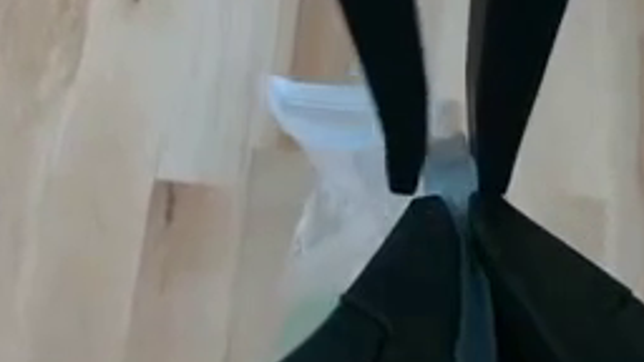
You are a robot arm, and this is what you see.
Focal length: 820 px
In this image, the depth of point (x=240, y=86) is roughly 40.7 cm.
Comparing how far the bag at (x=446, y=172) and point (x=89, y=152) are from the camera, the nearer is the bag at (x=446, y=172).
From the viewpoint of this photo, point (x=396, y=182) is 12.1 cm away.
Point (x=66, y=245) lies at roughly 38.9 cm from the camera.
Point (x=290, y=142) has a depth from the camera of 40.3 cm.
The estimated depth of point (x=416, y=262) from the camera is 8.3 cm.
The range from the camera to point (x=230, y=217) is 39.4 cm.
